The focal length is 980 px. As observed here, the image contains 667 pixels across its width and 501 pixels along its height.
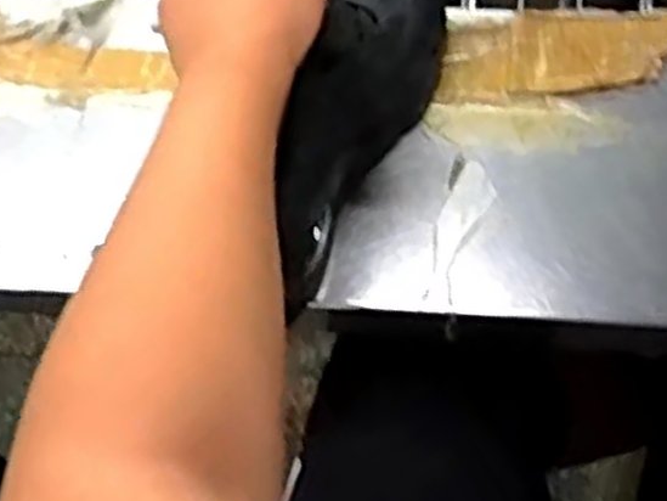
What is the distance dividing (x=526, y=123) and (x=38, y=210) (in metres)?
0.331

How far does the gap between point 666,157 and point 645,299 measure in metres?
0.107

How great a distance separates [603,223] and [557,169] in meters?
0.048

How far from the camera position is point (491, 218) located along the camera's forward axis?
0.634 meters

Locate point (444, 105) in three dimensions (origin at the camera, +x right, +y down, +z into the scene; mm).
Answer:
(79, -102, 676)

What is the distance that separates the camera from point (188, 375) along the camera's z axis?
356mm

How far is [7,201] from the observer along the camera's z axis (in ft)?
2.282

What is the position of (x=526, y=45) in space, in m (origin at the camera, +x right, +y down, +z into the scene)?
(0.139, -0.146, 0.676)

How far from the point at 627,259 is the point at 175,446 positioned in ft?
1.206

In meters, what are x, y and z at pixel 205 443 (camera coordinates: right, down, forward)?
(-0.040, 0.064, 0.348)

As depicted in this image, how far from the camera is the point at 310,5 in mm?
514

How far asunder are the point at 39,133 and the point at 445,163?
0.284m

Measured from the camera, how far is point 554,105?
0.662 meters

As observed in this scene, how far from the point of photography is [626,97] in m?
0.660

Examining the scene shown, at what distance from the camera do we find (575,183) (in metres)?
0.636

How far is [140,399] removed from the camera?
0.339m

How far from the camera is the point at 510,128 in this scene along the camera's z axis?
658 mm

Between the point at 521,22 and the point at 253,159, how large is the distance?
312 millimetres
